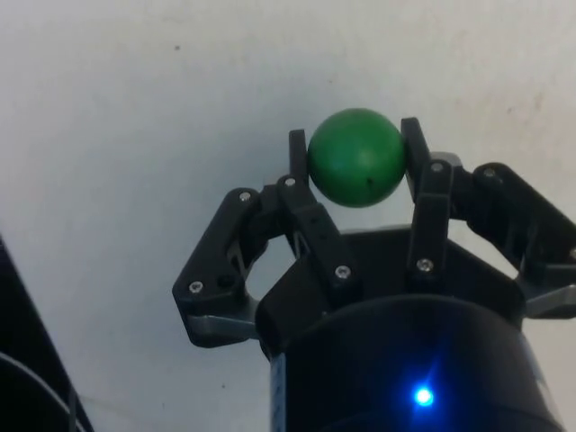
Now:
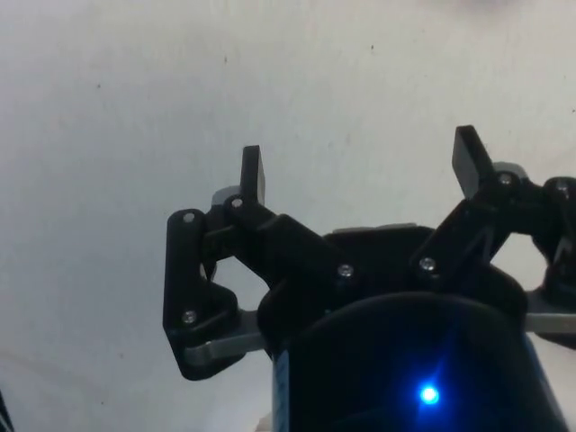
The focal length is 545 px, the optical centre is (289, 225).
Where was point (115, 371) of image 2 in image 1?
[215, 402]
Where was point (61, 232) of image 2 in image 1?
[142, 243]
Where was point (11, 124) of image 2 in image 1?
[69, 108]
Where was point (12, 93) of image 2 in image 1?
[65, 65]
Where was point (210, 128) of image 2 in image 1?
[329, 96]
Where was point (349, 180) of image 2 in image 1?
[536, 160]
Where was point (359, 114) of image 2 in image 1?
[561, 59]
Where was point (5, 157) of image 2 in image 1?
[67, 152]
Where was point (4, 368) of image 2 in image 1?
[89, 397]
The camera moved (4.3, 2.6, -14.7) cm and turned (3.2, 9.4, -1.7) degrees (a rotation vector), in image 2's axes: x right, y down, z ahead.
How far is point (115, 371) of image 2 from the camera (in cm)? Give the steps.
Same point in image 1: (215, 402)
Lens distortion: small
Without the rotation = (215, 402) rotated by (-3.2, -9.4, 1.7) degrees = (112, 440)
Shift in y = 440 − 371 = 69 px
Pixels from centre = 440 − 225 = 215 px
Depth = (focal length × move down − pixels from centre × move ahead) / shift = (545 × 2.6 − 215 × (-14.7)) / 69 = (1417 − (-3160.5)) / 69 = 4577.5 / 69 = 66.3 cm
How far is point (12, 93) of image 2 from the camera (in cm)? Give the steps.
Same point in image 1: (65, 65)
Lens distortion: small
Without the rotation = (65, 65) rotated by (-3.2, -9.4, 1.7) degrees = (-38, 77)
Shift in x = -38 − 12 = -50 px
Pixels from centre = -38 − 289 = -327 px
Depth = (focal length × move right − pixels from centre × move ahead) / shift = (545 × 4.3 − (-327) × (-14.7)) / (-50) = (2343.5 − 4806.9) / (-50) = -2463.4 / (-50) = 49.3 cm
